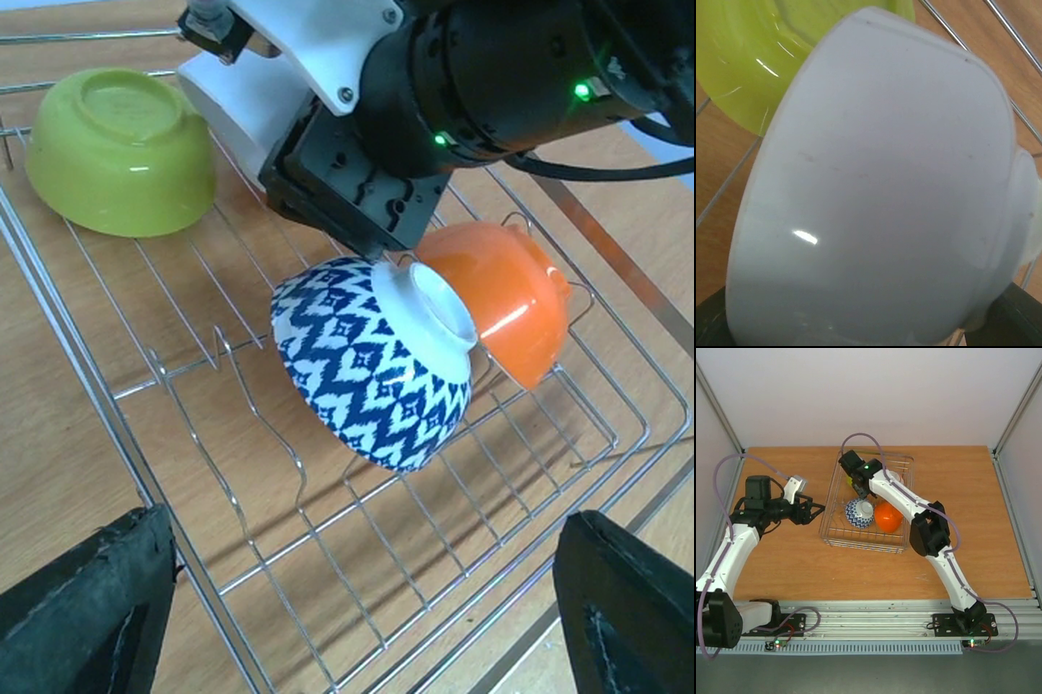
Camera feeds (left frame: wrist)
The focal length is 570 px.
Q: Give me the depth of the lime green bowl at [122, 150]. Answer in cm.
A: about 31.3cm
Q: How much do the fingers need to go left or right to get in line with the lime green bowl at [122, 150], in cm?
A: left 13.6cm
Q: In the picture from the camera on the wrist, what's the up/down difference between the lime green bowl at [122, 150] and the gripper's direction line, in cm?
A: up 2.8cm
